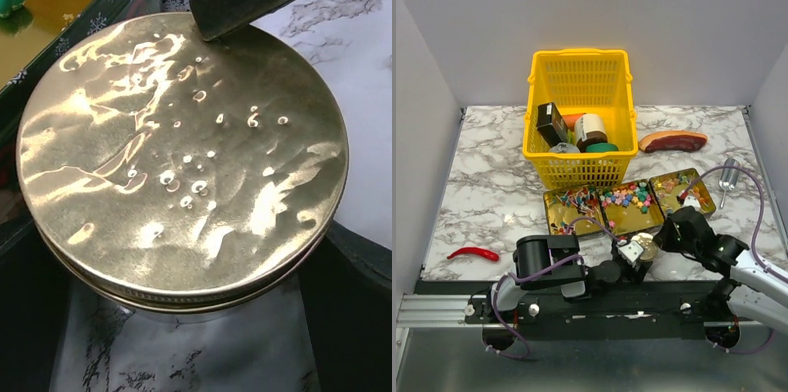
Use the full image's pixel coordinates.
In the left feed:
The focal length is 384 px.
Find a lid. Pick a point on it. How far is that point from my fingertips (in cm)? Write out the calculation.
Where the fingertips would meet: at (192, 210), depth ≈ 14.9 cm
Lid: at (182, 152), depth ≈ 9.1 cm
Forward = object depth - fingertip depth = 9.1 - 14.9 = -5.8 cm
Right of the fingertips ≈ 0.0 cm
Down from the fingertips ≈ -2.1 cm
Total distance = √(forward² + right² + down²) = √((-5.8)² + 0.0² + (-2.1)²) = 6.2 cm
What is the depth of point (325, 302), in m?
0.107
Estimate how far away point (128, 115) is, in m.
0.096
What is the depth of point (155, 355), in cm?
12.8
